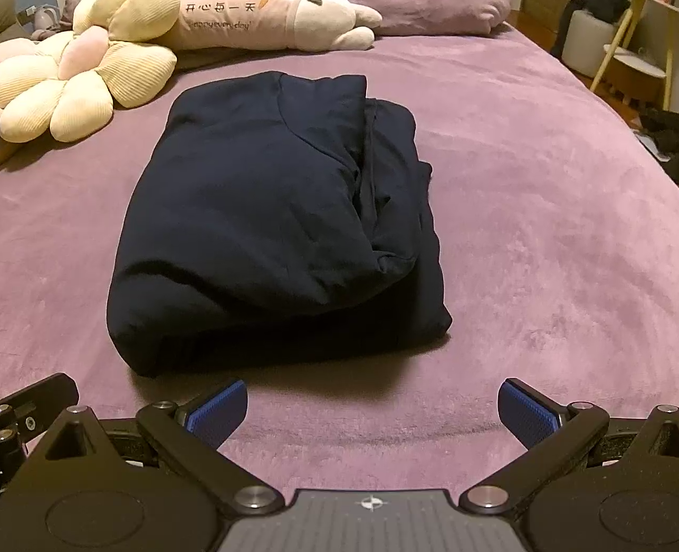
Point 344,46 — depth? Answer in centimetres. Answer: 71.5 cm or so.
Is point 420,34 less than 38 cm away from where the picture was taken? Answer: no
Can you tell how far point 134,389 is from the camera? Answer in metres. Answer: That's 0.285 m.
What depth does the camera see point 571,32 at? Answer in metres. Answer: Point 571,32 sits about 1.752 m away.
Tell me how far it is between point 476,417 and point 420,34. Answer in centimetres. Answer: Approximately 85.3 cm.
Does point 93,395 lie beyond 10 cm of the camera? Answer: yes
